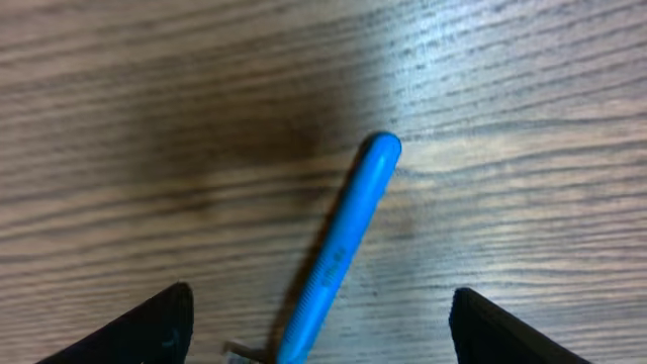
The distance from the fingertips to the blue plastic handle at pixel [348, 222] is 2.7 centimeters.
